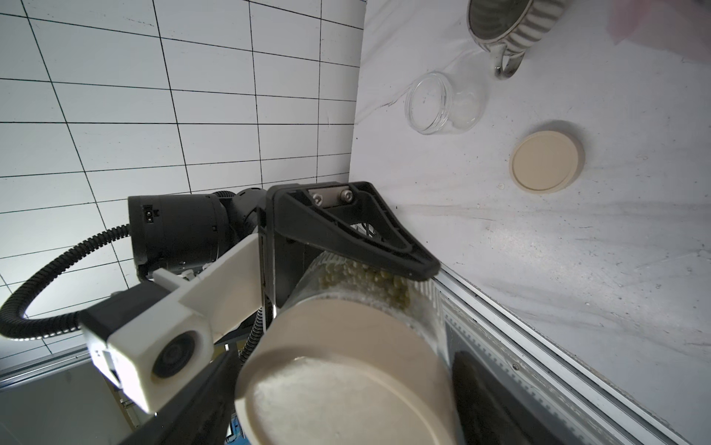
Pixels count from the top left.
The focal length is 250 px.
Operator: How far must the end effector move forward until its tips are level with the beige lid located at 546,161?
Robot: 271 mm
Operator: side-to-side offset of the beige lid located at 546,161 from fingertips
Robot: 267 mm to the right
